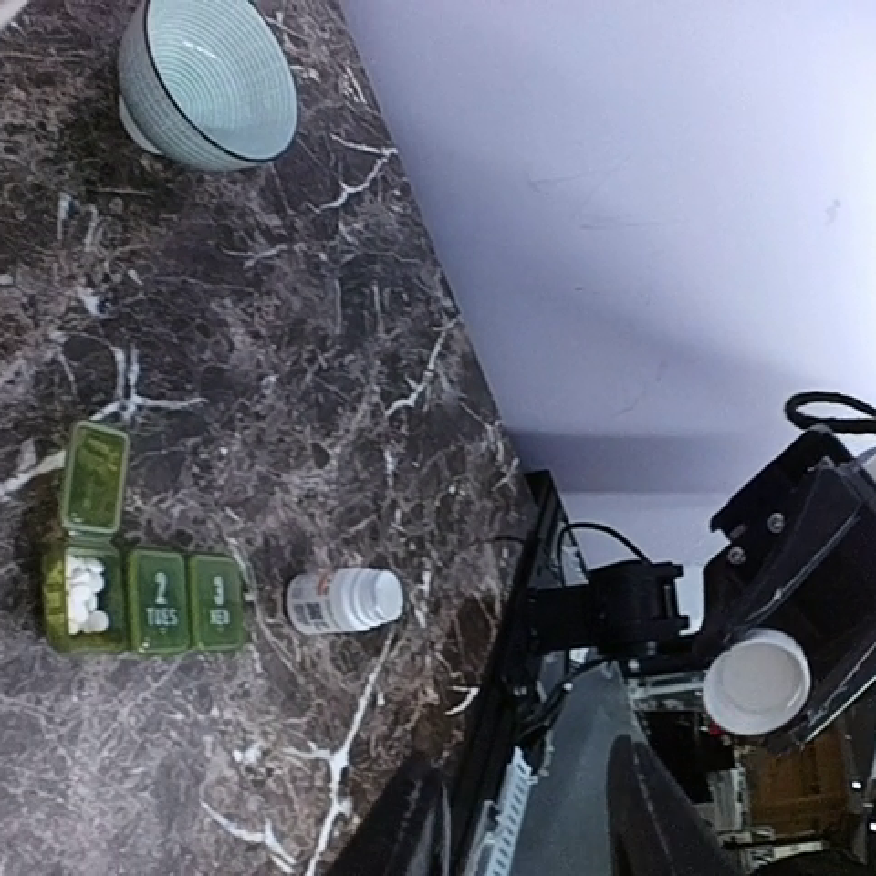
Query: Starting at the camera, which would the arm touch after the longer straight move, the white cap located at x=756, y=688 or the small white bottle located at x=345, y=601?
Result: the small white bottle
Query: Which way should the wrist shift in the image, left or right, to go from hovering above the white cap located at x=756, y=688 to hovering above the small white bottle located at x=345, y=601?
Result: left
Query: If a depth image from this camera shows near things brighter, would the white cap located at x=756, y=688 appear brighter than the small white bottle located at x=345, y=601?
Result: yes
Query: Suppose the white cap located at x=756, y=688 is dragged straight away from the small white bottle located at x=345, y=601. Which way does it move in the camera's view, left or right?
Result: right
